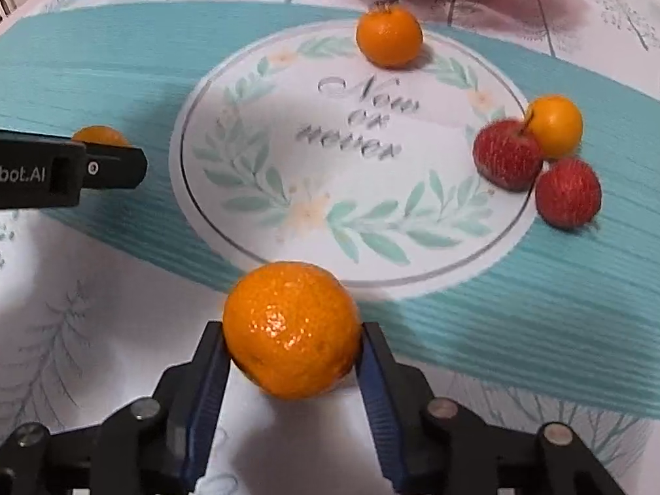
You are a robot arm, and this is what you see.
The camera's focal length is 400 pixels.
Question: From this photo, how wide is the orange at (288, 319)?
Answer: 3.7 centimetres.

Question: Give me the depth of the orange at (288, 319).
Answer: 10.0 centimetres.

